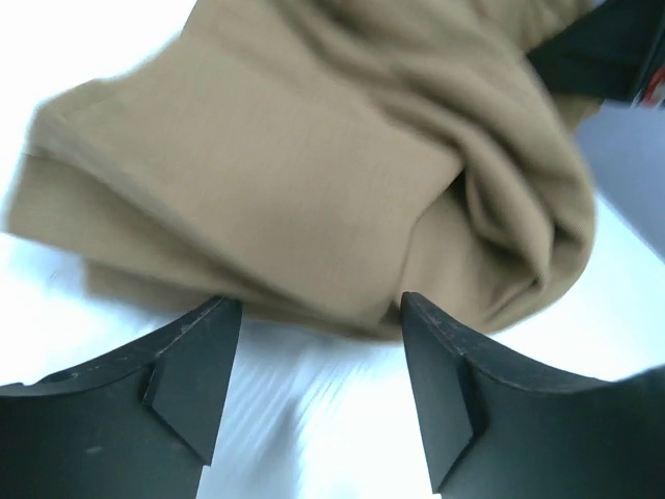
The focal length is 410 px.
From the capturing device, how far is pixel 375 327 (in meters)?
0.149

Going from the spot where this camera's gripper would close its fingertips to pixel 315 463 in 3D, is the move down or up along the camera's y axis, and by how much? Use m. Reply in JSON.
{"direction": "down", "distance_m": 0.065}

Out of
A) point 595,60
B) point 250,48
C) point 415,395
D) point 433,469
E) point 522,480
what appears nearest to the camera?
point 522,480

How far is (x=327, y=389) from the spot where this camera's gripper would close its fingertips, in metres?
0.045

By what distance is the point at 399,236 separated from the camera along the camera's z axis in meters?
0.154

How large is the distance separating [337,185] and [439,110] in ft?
0.203

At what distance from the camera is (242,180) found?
0.137 metres

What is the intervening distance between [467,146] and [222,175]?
100 mm

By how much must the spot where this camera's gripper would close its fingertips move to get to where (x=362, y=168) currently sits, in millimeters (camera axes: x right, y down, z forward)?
(16, -49, 7)

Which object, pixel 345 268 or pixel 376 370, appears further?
pixel 376 370

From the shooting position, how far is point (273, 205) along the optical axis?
5.49 inches

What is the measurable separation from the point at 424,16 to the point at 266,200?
0.364 ft

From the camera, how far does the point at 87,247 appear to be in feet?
0.407

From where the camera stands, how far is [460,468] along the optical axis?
81mm

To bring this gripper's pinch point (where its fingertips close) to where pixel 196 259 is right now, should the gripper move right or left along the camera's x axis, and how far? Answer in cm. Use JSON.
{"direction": "left", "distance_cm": 4.0}

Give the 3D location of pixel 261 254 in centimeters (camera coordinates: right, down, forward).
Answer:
(-2.4, 0.0, 13.3)

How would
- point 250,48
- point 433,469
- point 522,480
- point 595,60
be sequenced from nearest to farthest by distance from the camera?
point 522,480
point 433,469
point 250,48
point 595,60

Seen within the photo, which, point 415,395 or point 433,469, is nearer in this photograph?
point 433,469

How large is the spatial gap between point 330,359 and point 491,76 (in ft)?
0.459

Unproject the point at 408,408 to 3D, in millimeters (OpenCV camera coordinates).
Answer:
(34, 70, 185)

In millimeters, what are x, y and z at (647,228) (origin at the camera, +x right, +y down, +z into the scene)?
(307, -27, 396)

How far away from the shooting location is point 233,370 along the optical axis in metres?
0.156

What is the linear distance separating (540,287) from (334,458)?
10.9cm

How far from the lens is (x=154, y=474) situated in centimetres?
8.0

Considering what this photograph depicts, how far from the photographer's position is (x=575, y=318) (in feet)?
0.884

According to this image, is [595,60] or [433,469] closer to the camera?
[433,469]

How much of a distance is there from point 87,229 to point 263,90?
0.080m
